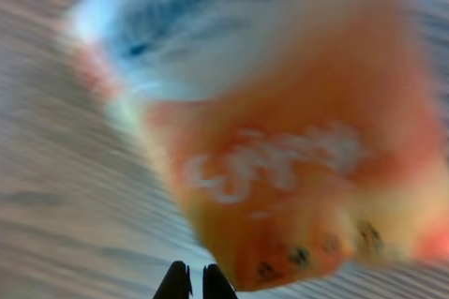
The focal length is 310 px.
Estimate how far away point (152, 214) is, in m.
0.107
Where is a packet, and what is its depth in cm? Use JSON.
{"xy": [268, 93], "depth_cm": 7.4}
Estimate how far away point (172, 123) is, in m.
0.084
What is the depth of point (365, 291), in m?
0.096
